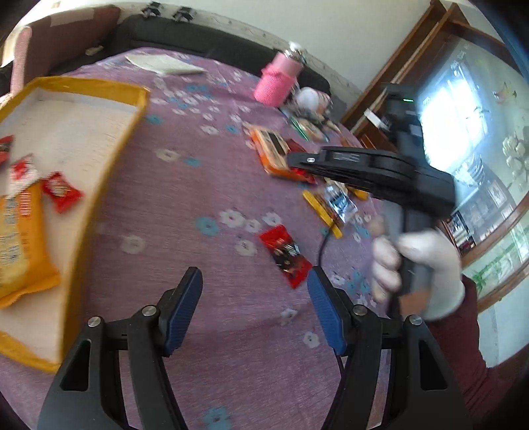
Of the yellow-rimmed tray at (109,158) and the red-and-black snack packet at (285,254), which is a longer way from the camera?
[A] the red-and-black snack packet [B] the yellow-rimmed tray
A
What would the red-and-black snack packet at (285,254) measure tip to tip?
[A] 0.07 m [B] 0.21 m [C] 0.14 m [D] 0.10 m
A
